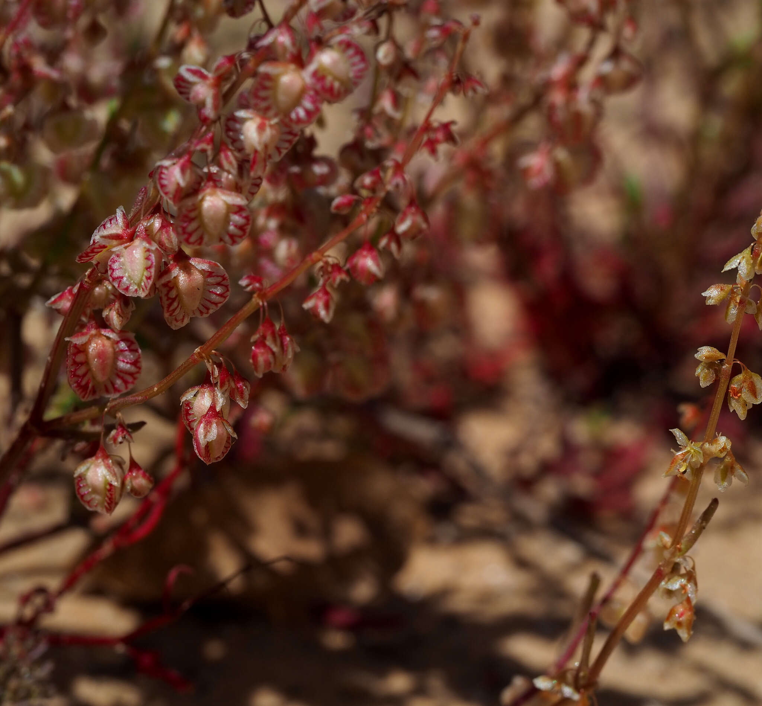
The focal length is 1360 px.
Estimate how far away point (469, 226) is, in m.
0.126
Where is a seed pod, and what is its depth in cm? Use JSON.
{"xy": [99, 482], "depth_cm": 8.9}
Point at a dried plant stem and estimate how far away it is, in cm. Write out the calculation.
Position in the image: (713, 420)
Edge pixels: (674, 543), (750, 282)
Apparent span = √((750 − 674)² + (543 − 282)²) = 272 px
Actual span ≈ 1.8 cm
Distance = focal length × actual span ÷ apparent span = 1360 × 1.8 ÷ 272 = 9.0 cm
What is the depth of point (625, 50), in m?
0.118
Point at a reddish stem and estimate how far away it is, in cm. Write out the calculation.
Position in the image: (133, 522)
Edge pixels: (54, 599), (183, 425)
Apparent span = √((183 − 54)² + (599 − 425)²) = 217 px
Actual span ≈ 1.8 cm
Distance = focal length × actual span ÷ apparent span = 1360 × 1.8 ÷ 217 = 11.3 cm
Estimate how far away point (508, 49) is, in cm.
13.9
